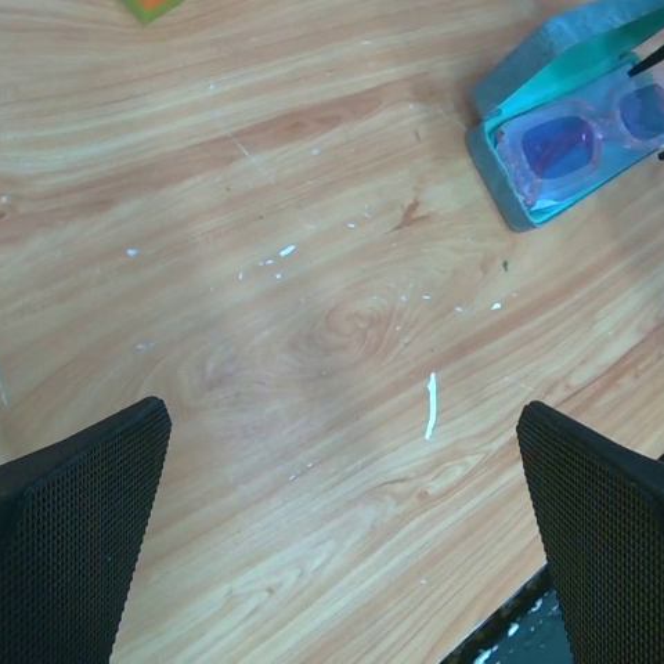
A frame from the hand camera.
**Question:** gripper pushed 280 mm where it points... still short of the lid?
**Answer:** No

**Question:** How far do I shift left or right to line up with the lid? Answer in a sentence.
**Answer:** The TCP must translate sideways to align with the lid, by 107 mm right.

